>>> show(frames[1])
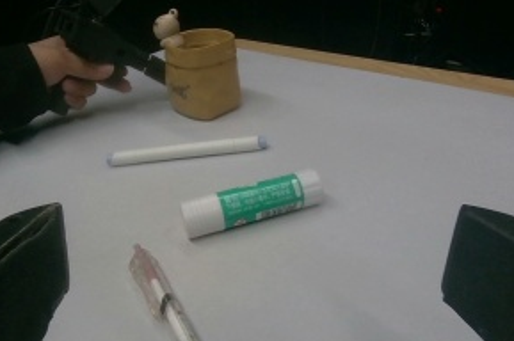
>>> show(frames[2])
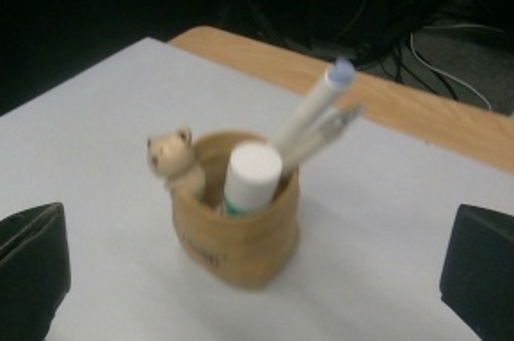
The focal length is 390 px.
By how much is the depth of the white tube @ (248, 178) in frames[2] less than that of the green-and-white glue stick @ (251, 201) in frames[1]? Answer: 7.3 centimeters
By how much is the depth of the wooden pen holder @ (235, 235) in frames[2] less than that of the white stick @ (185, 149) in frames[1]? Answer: 13.7 centimeters
